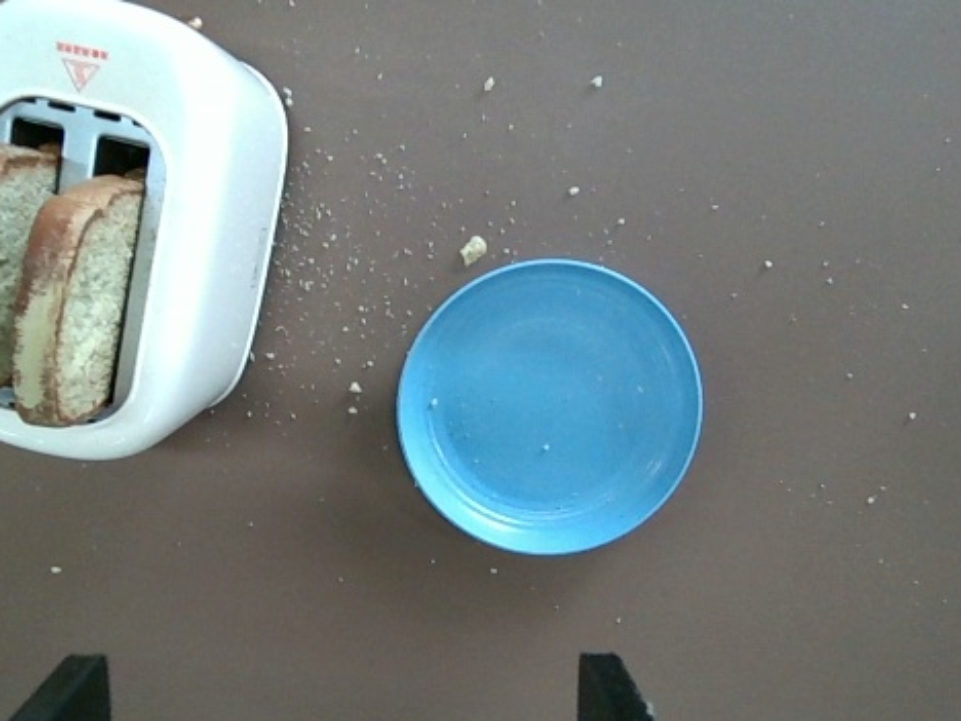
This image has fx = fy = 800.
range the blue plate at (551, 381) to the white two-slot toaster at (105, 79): 32 centimetres
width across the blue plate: 20 centimetres
